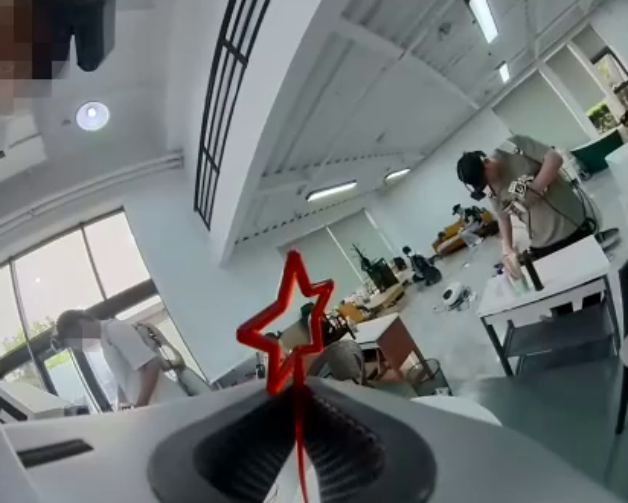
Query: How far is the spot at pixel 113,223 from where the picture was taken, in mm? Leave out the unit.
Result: 3705
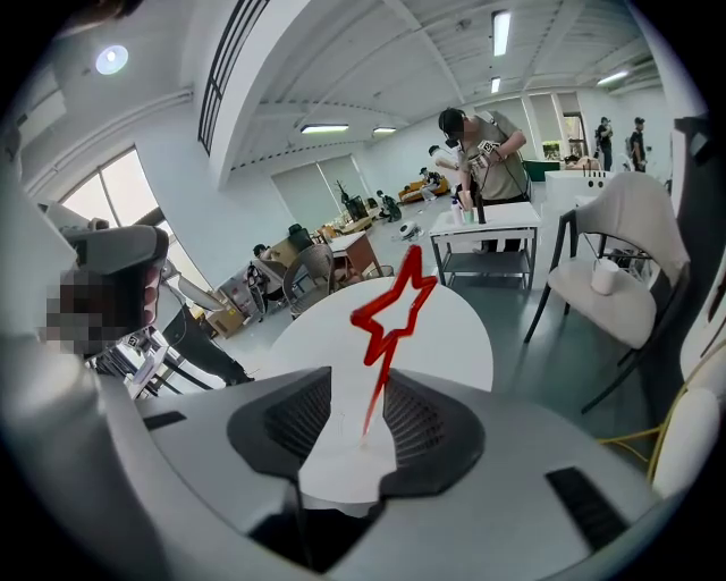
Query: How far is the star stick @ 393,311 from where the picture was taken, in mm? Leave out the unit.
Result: 409
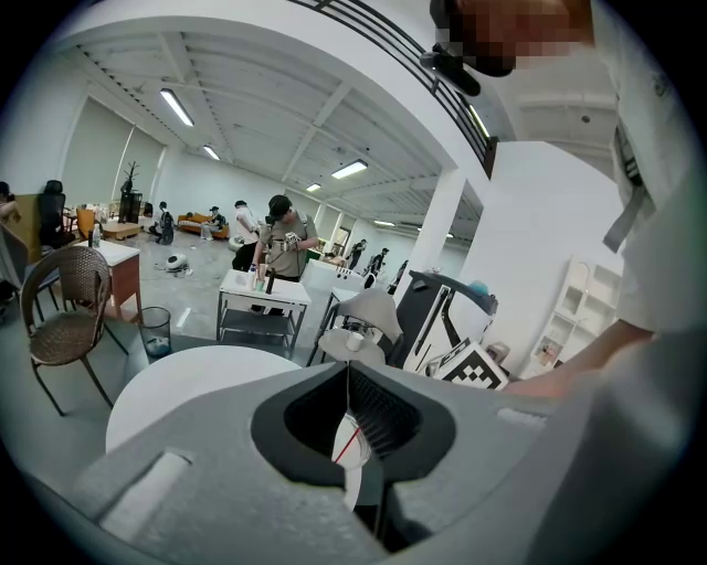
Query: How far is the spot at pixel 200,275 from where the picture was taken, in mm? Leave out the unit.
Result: 2437
